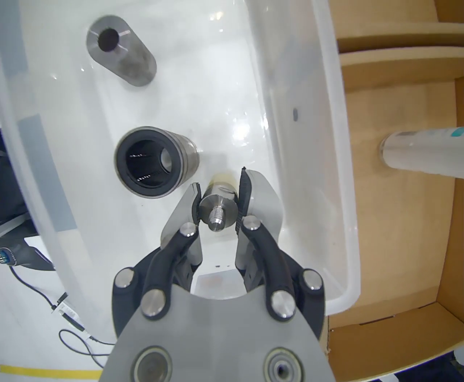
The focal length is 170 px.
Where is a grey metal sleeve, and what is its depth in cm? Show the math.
Location: (121, 50)
Endpoints: (104, 67), (138, 38)
Size in pixels = √((138 - 104)² + (67 - 38)²) = 45 px
Physical size ≈ 3.5 cm
Depth = focal length × physical size / size in pixels = 170 × 3.5 / 45 = 13.2 cm
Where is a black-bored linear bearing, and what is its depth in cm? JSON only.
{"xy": [154, 167], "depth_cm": 16.6}
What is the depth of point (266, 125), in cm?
17.9
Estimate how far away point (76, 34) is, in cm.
16.0
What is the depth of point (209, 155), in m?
0.188
